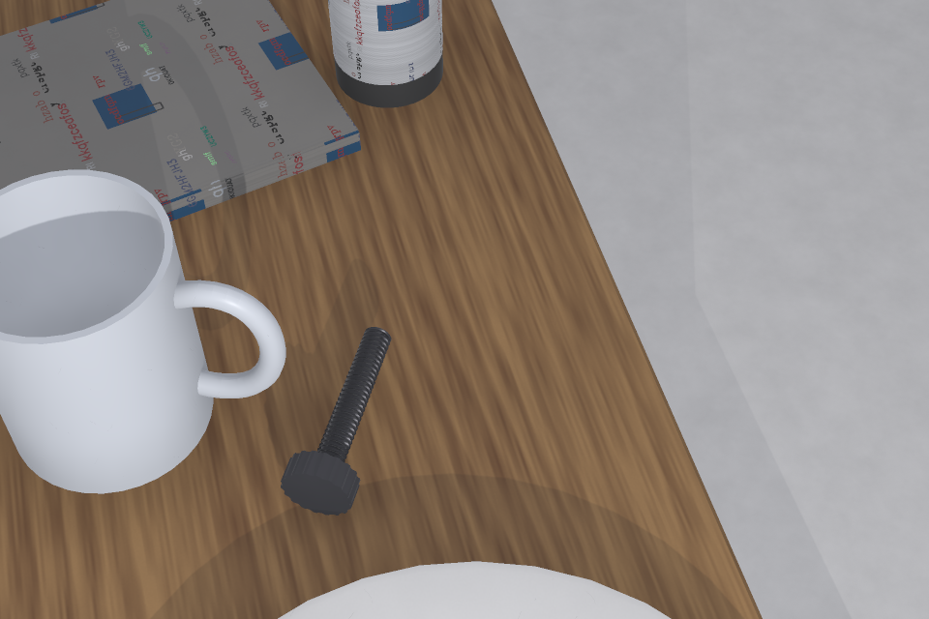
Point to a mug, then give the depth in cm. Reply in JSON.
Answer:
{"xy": [122, 367], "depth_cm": 49.8}

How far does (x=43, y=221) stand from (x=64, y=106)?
0.491ft

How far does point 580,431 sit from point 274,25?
0.909 feet

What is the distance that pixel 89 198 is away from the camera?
1.753 ft

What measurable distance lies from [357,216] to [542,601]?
0.218 m

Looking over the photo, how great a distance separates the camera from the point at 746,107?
6.525 feet

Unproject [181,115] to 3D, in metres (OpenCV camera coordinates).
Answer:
(-0.135, -0.092, 0.667)

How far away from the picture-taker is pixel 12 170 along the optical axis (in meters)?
0.645

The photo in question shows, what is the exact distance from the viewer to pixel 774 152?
193.4 cm

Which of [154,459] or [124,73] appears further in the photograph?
[124,73]

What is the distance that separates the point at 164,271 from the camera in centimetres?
49.5

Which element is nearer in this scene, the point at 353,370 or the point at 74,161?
the point at 353,370

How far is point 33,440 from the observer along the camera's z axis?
53.0cm

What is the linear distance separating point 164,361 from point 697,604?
217mm

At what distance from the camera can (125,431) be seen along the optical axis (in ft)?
1.723

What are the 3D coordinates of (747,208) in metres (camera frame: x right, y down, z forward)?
(0.378, -0.135, 1.869)

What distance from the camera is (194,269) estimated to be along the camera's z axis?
2.046 feet

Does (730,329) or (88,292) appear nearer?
(88,292)
